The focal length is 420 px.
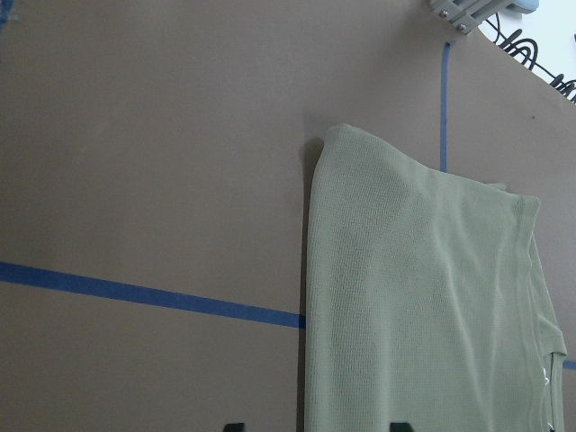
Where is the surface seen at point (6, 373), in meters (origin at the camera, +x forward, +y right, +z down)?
(0.215, -0.146, 0.080)

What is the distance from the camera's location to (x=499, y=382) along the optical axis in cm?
42.3

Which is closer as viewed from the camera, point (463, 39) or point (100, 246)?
point (100, 246)

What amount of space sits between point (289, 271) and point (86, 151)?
161 millimetres

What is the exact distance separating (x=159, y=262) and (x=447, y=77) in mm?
394

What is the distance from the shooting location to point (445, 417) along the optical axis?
0.37 meters

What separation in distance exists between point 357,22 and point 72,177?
31.4 centimetres

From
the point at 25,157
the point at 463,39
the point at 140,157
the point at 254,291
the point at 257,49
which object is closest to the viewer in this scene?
the point at 25,157

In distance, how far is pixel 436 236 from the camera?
0.42 meters

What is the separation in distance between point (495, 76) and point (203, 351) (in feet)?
1.65

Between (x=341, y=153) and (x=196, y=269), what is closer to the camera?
(x=196, y=269)

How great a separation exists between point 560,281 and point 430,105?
28.4 cm

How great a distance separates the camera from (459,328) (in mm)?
399

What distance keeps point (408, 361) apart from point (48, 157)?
1.027 ft

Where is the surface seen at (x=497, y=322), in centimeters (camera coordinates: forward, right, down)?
(43.5, 21.7, 10.8)

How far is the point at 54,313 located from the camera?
0.23 meters

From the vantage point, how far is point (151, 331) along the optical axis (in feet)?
0.84

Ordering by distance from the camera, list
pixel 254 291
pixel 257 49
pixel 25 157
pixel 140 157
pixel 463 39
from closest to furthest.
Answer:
1. pixel 25 157
2. pixel 140 157
3. pixel 254 291
4. pixel 257 49
5. pixel 463 39

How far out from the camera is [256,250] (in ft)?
1.01

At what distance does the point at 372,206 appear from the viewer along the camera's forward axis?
14.89 inches

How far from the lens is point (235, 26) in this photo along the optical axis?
0.34m

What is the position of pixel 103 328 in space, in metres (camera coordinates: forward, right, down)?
(0.244, -0.108, 0.064)

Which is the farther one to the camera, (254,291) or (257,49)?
(257,49)
